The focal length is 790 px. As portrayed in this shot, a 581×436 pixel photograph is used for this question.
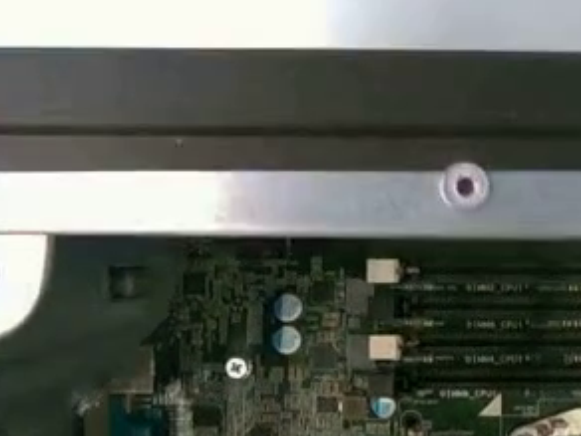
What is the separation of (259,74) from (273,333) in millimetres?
155

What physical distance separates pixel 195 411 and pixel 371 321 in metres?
0.057

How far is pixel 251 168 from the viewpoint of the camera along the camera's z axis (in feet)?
0.262

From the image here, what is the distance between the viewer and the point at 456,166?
7.7 cm

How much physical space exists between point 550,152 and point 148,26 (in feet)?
0.668

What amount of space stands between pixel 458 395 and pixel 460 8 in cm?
12.3

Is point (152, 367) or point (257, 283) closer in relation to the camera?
point (152, 367)

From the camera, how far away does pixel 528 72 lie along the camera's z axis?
0.076m

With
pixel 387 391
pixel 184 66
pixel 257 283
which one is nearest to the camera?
pixel 184 66

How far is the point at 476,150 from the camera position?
77mm

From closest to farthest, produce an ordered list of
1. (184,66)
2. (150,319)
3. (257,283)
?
1. (184,66)
2. (150,319)
3. (257,283)

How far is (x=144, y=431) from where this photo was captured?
0.224 metres

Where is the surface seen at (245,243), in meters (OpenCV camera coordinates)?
(-0.012, 0.007, 0.230)

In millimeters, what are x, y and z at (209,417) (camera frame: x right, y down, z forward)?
(-23, 57, 228)

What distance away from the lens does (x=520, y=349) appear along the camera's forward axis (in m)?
0.219

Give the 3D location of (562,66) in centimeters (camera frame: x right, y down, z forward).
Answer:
(2.7, -1.5, 7.6)

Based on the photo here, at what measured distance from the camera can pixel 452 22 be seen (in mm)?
253

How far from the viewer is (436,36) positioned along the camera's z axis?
0.829 feet

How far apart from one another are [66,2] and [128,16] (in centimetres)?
2.0

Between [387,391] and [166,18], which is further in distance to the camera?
[166,18]

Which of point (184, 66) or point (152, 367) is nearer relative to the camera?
point (184, 66)

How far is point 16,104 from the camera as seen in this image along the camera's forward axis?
82mm

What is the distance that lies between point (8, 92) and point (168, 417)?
162 millimetres
